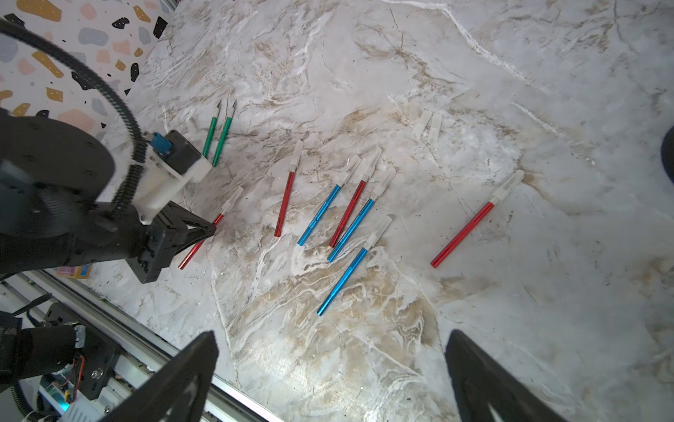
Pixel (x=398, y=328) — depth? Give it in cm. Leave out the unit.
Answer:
26.4
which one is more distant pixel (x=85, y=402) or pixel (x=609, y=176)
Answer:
pixel (x=85, y=402)
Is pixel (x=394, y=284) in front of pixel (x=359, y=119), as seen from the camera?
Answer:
yes
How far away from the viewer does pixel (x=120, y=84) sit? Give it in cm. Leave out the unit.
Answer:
62.3
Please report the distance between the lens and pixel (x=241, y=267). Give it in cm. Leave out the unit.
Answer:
34.6
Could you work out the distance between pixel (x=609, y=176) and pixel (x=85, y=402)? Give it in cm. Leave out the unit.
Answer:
73.6
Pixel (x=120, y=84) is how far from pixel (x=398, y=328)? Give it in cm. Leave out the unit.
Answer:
84.7
